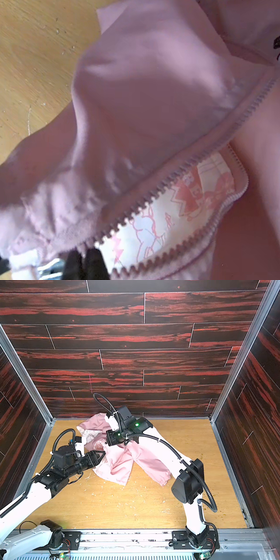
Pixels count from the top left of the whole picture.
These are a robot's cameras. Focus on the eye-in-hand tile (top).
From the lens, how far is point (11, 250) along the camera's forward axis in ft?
0.353

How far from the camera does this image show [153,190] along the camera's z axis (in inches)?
4.67

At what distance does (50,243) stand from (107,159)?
3.7cm

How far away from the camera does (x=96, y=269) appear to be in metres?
0.086

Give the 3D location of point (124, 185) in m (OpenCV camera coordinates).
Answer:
(-0.007, 0.016, 0.116)

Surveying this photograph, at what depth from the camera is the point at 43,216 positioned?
0.350 feet

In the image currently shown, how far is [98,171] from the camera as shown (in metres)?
0.117

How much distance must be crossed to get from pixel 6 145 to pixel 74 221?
0.337 m

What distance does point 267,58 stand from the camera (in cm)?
27.1

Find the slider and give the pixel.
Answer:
(48, 273)

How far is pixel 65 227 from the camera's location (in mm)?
104

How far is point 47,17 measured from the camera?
39.6cm

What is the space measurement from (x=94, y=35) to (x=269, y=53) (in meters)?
0.206

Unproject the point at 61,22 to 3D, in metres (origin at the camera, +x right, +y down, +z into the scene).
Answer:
(-0.112, -0.158, 0.389)
